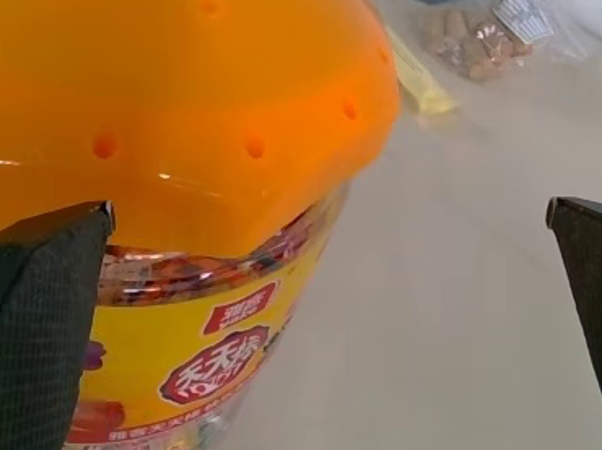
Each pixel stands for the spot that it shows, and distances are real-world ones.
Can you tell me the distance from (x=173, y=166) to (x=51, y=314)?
3.9 centimetres

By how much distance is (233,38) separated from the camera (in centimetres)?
12.3

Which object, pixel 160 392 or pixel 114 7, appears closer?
pixel 114 7

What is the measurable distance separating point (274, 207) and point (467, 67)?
1.487 ft

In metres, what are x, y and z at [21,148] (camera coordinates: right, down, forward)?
(-0.046, -0.013, 0.103)

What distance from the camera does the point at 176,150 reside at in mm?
110

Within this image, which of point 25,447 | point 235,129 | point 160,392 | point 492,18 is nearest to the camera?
point 25,447

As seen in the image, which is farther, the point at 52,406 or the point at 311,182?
the point at 311,182

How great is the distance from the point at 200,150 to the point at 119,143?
0.046 ft

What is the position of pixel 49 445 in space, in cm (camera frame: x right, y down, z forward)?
(-3.0, 2.7, 7.9)

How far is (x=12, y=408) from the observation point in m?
0.069

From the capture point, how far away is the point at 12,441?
0.226ft

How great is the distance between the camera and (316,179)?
130mm

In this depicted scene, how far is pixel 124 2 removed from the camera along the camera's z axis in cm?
11.7

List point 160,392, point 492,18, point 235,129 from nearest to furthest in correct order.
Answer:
point 235,129 → point 160,392 → point 492,18

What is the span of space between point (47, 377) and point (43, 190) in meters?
0.040

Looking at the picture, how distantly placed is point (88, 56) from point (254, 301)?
0.078 meters

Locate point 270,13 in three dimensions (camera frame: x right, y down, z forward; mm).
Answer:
(-6, -45, 132)

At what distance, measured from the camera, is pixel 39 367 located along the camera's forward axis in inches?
2.97

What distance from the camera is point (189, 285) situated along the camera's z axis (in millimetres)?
142

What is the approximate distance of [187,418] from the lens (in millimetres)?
205

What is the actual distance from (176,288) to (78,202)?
0.038 m
